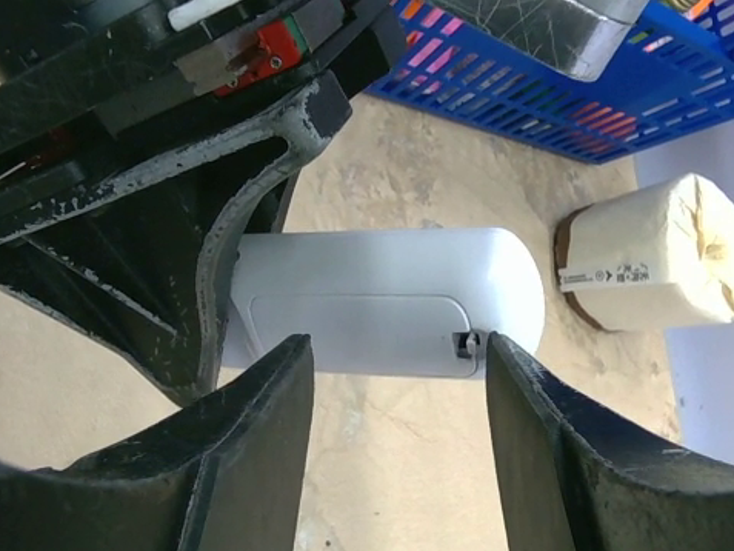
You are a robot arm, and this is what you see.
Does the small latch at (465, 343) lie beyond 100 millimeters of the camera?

Yes

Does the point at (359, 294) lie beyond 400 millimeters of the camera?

No

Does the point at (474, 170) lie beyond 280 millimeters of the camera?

Yes

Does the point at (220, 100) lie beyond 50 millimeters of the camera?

Yes

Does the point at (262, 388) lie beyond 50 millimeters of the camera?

Yes

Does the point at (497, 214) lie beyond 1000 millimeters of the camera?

No

